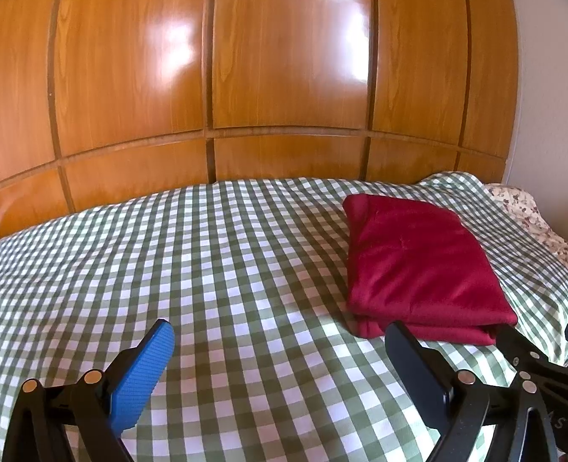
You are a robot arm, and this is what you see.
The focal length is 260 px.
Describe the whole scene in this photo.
A wide surface covered in checked cloth fills most of the view, with folded dark red fabric resting on it towards the right. Glossy wooden panels stand behind it, and a strip of pale wall shows at the far right. Black gripper parts with blue inner pads reach in from the bottom of the picture.
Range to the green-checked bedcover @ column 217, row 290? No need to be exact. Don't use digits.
Twenty-nine centimetres.
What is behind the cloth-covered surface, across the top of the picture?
Glossy wooden panels
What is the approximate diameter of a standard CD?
About 12 cm
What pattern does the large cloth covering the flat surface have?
It has a checked pattern of dark green and white.
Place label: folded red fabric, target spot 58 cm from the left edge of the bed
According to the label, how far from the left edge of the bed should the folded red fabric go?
It should go 58 cm from the left edge of the bed.
